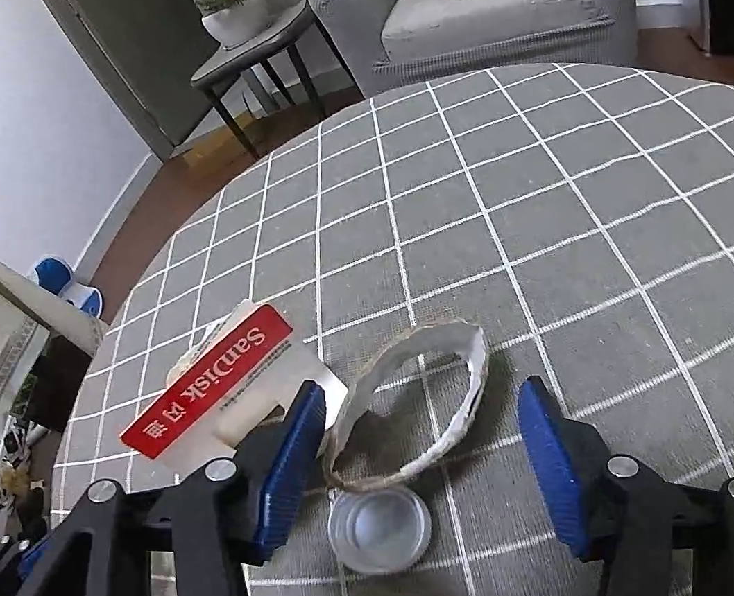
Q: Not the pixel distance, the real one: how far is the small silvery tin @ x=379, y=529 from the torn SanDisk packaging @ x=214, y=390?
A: 0.2 feet
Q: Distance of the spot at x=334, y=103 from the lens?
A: 5.1 feet
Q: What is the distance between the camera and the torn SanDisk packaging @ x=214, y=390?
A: 0.5 feet
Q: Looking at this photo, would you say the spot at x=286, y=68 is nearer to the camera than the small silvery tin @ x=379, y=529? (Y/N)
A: N
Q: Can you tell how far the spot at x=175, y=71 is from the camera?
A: 6.9 feet
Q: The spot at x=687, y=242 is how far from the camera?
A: 0.4 feet
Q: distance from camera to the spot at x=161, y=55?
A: 6.6 feet
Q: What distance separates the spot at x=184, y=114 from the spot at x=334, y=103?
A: 4.1 feet
